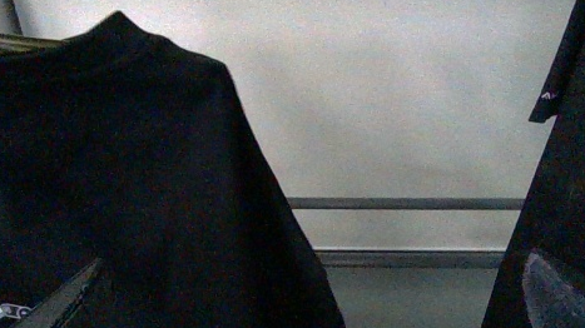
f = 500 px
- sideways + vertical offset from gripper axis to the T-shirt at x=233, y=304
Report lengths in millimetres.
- 24 millimetres to the left, 119 millimetres down.
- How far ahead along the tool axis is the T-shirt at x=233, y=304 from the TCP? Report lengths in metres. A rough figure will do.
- Approximately 0.10 metres.
